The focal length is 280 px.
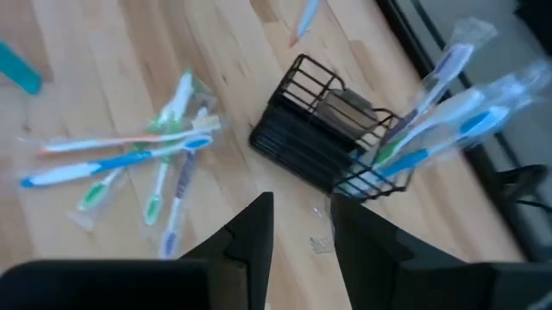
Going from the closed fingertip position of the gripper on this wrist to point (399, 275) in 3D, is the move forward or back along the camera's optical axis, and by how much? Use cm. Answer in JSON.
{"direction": "back", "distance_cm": 5.3}

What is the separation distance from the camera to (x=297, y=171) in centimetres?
33.5

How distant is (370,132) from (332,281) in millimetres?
173

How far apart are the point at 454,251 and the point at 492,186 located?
11.9cm

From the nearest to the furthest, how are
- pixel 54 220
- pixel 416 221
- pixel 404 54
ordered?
pixel 54 220 < pixel 416 221 < pixel 404 54

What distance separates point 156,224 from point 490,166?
46.7 centimetres

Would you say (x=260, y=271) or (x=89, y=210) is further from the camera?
(x=89, y=210)

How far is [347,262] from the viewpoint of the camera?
8.6cm

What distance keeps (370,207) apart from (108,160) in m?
0.308

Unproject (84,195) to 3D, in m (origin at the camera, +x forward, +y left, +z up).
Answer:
(0.265, 0.183, -0.038)

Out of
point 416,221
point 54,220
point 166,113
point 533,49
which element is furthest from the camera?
point 533,49

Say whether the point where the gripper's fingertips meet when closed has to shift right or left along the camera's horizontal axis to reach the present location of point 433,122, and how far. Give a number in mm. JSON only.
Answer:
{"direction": "right", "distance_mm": 106}

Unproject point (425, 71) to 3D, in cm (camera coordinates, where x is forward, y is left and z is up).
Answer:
(44.7, -23.9, 13.7)

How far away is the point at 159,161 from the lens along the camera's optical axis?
1.005 ft

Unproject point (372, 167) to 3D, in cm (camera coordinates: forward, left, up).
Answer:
(26.8, -9.2, -1.1)

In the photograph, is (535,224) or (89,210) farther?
(535,224)

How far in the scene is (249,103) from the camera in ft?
1.184

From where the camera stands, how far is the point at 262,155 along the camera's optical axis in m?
0.342

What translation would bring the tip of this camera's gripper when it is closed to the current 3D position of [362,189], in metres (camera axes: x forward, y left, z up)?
(0.190, -0.081, -0.017)

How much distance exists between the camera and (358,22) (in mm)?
459

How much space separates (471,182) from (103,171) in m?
0.487

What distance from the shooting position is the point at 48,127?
290mm

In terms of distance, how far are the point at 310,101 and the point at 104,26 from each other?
274mm

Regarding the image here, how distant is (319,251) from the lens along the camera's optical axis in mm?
324

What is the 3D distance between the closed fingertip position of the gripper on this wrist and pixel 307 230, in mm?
231

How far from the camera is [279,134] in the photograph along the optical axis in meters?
0.310
